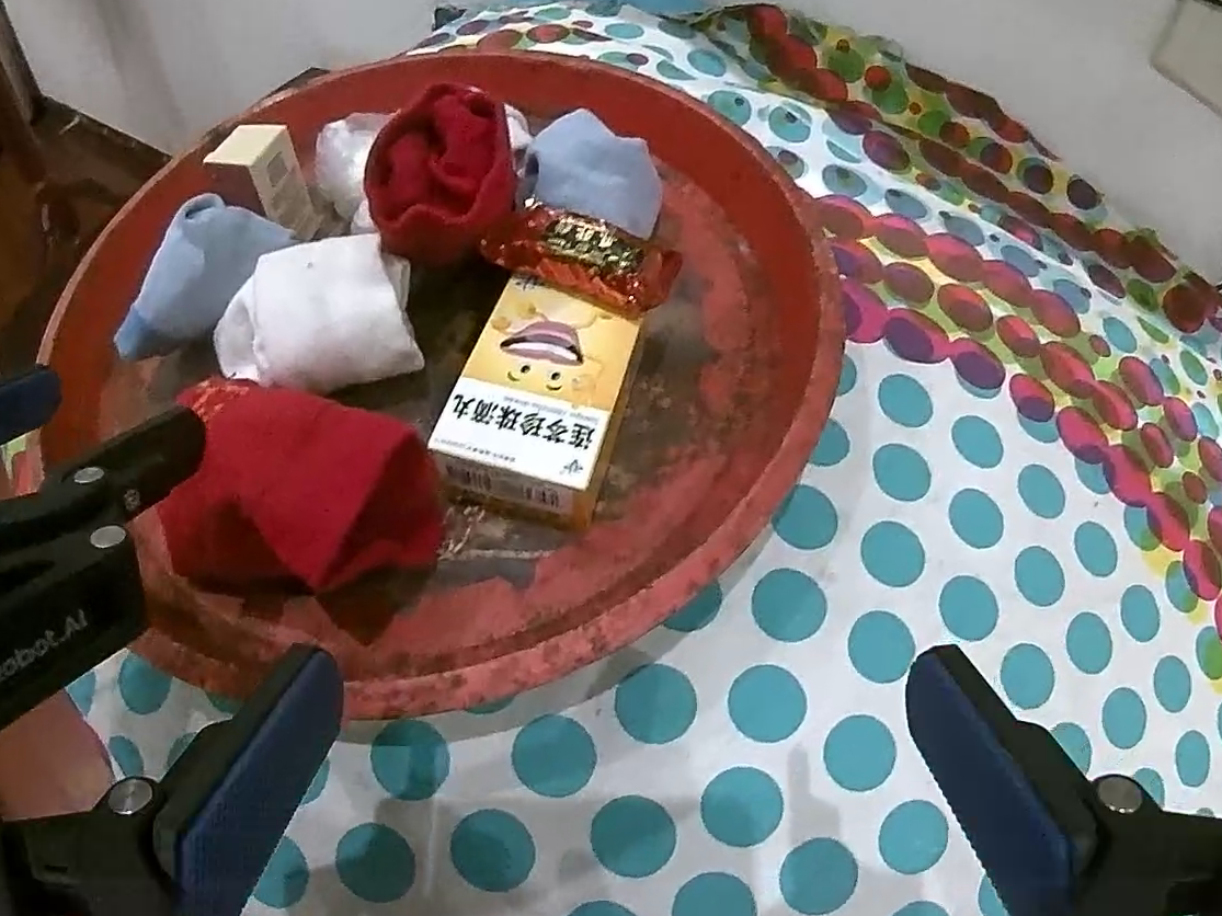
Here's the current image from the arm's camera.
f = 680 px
Question: Report the depth value at the round red tray at (739, 362). No need to be exact.
Answer: 25 cm

Question: What's the actual width across the yellow box at (526, 426)? No need to be exact.
Answer: 5 cm

